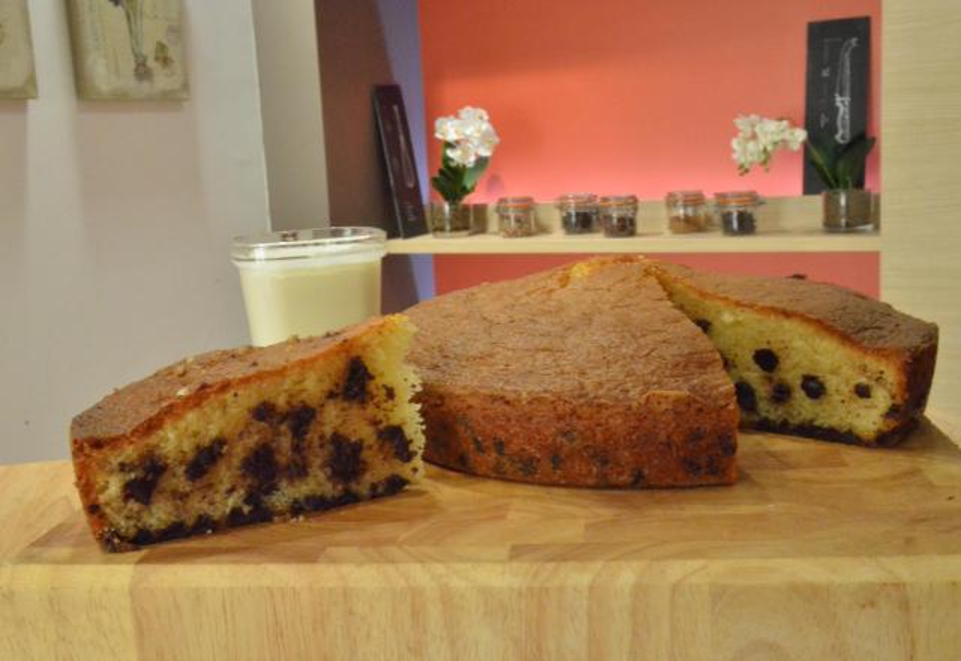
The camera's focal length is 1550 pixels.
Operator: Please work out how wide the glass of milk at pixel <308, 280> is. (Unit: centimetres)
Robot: 6.4
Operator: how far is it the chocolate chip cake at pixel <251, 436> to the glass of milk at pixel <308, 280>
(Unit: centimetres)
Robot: 18.6
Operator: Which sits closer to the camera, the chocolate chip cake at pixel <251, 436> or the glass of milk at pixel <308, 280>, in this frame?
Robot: chocolate chip cake
